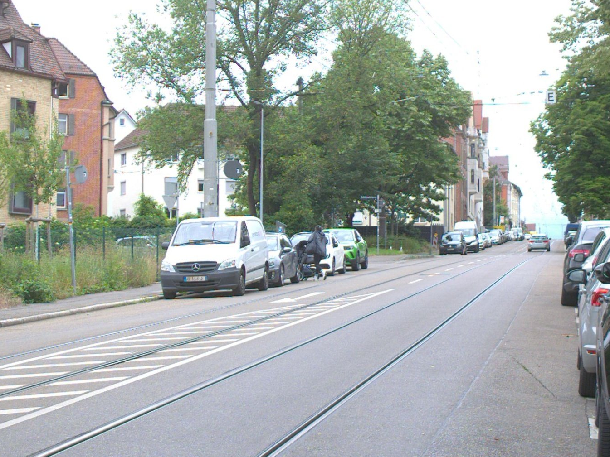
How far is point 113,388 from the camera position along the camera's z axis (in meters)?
14.4

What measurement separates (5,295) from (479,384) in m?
16.2

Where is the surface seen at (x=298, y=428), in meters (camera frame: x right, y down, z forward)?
(-0.05, 1.49, 11.68)

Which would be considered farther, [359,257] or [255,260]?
[359,257]

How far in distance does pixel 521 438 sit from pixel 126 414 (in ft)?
10.4

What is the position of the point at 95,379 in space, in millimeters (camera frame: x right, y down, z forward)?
(-2094, 1495, 15438)

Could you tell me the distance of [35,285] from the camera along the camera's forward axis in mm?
31680

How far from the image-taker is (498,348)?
1955 cm

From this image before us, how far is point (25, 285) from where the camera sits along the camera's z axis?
31.6m

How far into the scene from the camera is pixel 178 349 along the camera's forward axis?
19360mm

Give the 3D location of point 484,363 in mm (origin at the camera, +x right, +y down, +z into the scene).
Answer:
(1998, 1501, 17385)

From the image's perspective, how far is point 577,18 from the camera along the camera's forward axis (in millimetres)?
32477

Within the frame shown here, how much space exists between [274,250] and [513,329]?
49.9ft

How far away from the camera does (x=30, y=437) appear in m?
11.1

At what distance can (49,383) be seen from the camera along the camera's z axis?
14.9 meters

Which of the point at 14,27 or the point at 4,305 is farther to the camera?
the point at 14,27

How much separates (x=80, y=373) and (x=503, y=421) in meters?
5.34

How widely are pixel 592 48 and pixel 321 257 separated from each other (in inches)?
565

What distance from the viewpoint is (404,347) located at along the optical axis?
764 inches

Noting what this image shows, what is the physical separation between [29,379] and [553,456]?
21.7 ft

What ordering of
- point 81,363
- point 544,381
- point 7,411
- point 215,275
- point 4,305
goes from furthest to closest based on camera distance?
1. point 215,275
2. point 4,305
3. point 81,363
4. point 544,381
5. point 7,411

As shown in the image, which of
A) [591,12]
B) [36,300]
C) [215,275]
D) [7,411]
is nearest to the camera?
[7,411]

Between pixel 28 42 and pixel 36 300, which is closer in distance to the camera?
pixel 36 300
